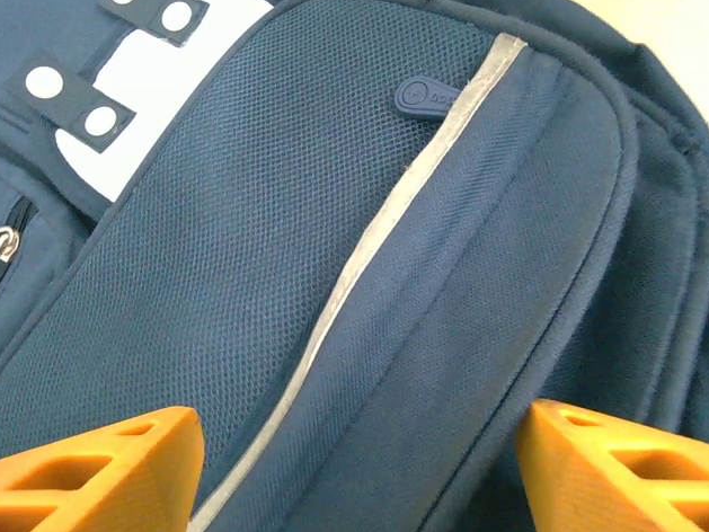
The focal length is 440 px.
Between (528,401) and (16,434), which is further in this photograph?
(16,434)

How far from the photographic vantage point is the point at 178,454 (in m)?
0.083

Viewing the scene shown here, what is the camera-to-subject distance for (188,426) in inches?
3.46

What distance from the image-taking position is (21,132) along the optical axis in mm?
201

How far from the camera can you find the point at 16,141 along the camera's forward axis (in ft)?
0.658

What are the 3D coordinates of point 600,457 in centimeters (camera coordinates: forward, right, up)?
(6.7, 3.7, -2.9)

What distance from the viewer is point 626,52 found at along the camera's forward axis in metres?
0.141

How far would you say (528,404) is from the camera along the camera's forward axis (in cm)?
9.0

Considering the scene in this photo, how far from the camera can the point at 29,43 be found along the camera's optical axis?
0.212m

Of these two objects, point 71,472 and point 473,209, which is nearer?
point 71,472

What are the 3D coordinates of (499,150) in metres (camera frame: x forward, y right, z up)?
(0.120, 0.040, 0.032)

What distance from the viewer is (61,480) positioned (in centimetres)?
7.2

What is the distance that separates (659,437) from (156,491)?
0.085 meters

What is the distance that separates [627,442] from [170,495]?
8.0cm

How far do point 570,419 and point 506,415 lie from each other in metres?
0.013

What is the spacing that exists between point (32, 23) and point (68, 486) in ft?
0.785

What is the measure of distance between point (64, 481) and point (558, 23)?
0.610ft

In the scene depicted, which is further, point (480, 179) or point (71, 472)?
point (480, 179)

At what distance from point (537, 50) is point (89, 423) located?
17.3 centimetres

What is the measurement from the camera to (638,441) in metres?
0.072

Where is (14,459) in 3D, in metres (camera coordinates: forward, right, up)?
(0.070, -0.055, -0.031)
